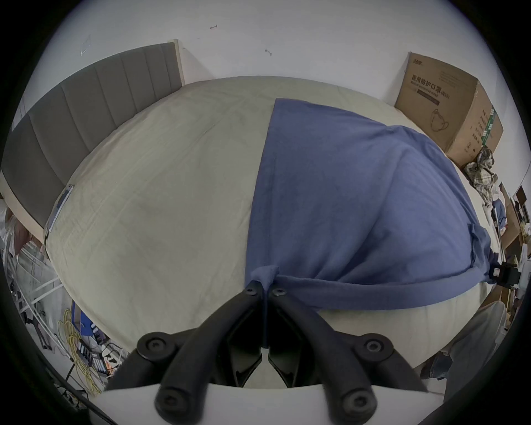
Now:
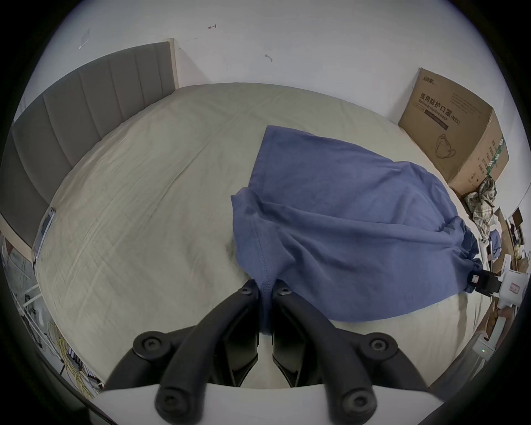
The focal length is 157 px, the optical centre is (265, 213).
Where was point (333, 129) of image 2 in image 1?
[332, 104]
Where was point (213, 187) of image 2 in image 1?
[239, 135]
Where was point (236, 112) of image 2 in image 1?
[246, 95]
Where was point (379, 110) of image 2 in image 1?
[375, 94]
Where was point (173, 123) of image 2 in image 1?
[191, 105]
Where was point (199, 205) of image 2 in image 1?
[228, 145]
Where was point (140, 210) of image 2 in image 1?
[173, 155]
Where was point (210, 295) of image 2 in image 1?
[243, 198]
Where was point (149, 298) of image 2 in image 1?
[181, 210]
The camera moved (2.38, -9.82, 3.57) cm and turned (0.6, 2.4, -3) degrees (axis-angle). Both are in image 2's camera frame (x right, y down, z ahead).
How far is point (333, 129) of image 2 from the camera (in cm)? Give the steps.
Match in image 1: (332, 104)
Lens distortion: too large to triangulate
Depth by eye ≈ 37.0 cm
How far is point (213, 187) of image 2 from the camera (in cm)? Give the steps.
Match in image 1: (239, 135)
Lens distortion: too large to triangulate
Depth by eye ≈ 21.2 cm
